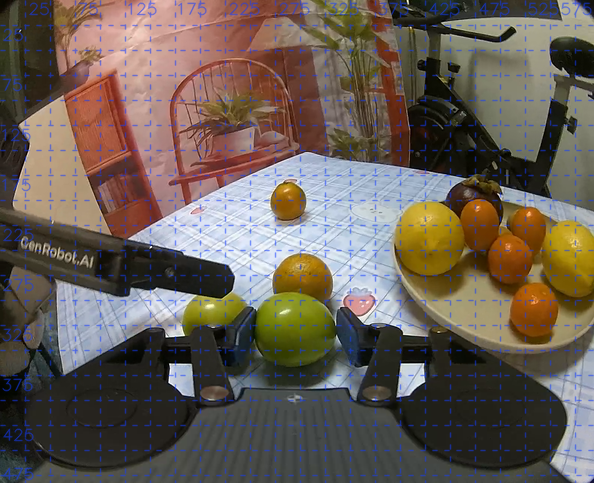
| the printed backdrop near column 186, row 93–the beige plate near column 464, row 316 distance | 886 mm |
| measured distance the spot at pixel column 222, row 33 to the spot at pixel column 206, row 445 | 959 mm |
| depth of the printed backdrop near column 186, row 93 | 716 mm |
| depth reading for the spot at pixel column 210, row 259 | 292 mm |
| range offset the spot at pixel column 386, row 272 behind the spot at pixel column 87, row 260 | 134 mm |
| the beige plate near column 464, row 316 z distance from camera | 160 mm |
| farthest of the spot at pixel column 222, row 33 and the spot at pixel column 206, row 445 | the spot at pixel column 222, row 33 |
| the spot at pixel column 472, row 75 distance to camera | 908 mm |
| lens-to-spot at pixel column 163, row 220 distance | 422 mm |
